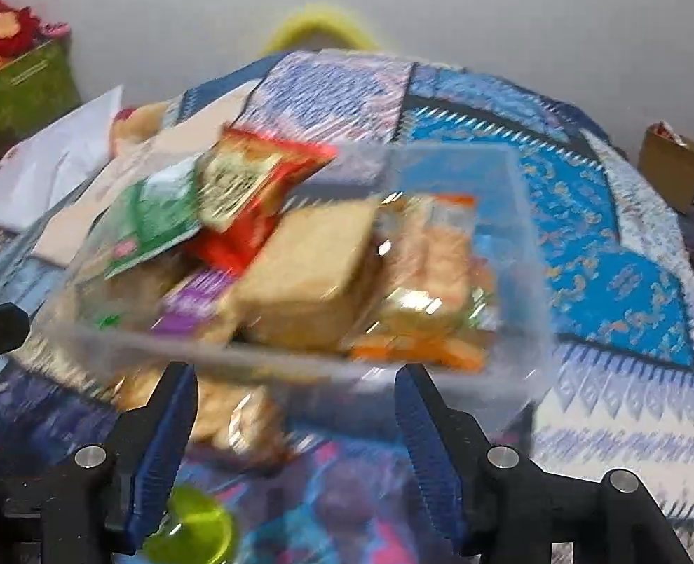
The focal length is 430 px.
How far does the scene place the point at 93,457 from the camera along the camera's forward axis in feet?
0.226

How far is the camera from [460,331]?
176mm

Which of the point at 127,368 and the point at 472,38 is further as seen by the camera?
the point at 472,38

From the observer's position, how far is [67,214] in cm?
37.1

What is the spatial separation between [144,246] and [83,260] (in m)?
0.054

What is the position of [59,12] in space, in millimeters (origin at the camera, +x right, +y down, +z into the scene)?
(-1043, -1015, 1122)

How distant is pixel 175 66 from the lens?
4.181ft

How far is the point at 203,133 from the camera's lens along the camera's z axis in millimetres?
415

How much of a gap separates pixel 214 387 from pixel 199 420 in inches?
0.69

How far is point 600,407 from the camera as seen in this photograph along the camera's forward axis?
0.693ft

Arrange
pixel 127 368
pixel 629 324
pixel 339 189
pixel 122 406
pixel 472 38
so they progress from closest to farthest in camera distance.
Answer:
1. pixel 122 406
2. pixel 127 368
3. pixel 629 324
4. pixel 339 189
5. pixel 472 38

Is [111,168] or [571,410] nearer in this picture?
[571,410]

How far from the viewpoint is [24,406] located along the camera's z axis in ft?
0.747

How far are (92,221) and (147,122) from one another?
37.8 centimetres

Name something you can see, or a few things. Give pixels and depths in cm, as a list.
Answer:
- red packet (249, 183): 23.7 cm
- snack bag (230, 413): 18.3 cm
- biscuit pack (432, 266): 18.3 cm
- green packet (159, 217): 20.6 cm

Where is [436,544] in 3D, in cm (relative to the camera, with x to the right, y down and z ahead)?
(4.5, 12.0, 17.1)

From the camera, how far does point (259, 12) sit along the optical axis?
3.644 ft

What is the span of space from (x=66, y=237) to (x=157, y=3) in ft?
3.949
